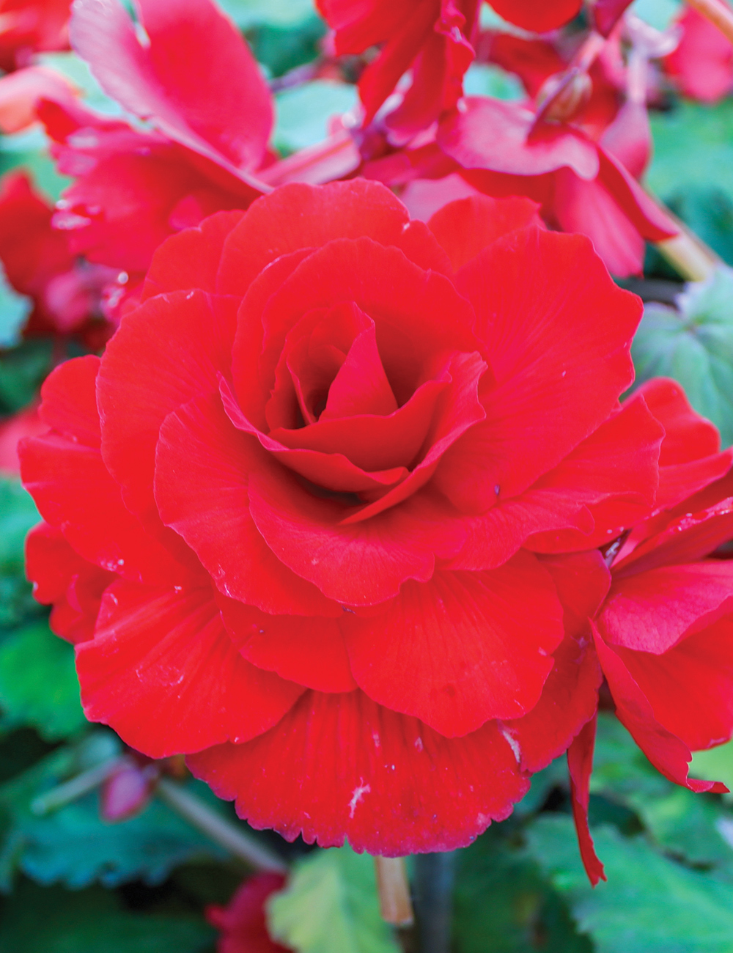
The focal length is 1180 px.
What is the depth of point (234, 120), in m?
0.23
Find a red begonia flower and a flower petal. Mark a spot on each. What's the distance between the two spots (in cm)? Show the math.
Red begonia flower: at (351, 508), depth: about 19.8 cm
Flower petal: at (365, 777), depth: about 18.7 cm
Gap across the image: about 4.3 cm
Depth gap = 19.8 - 18.7 = 1.1 cm
Distance = sqrt(gap across the image^2 + depth gap^2) = sqrt(4.3^2 + 1.1^2) = 4.4 cm
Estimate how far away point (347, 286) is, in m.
0.19
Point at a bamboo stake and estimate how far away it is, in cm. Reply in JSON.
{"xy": [393, 890], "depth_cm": 21.9}
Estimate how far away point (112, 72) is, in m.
0.21
